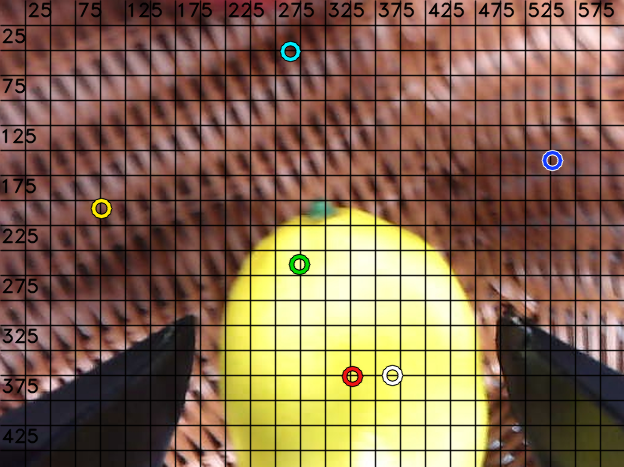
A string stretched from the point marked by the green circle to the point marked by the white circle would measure 28 millimeters.
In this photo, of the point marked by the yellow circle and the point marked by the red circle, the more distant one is the point marked by the yellow circle.
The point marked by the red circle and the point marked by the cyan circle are 85 millimeters apart.
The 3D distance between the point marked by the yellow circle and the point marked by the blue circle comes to 113 millimeters.
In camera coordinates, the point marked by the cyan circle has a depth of 142 millimeters.
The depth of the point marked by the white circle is 103 millimeters.
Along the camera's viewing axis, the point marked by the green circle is 110 millimeters out.
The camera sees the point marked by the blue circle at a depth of 125 millimeters.
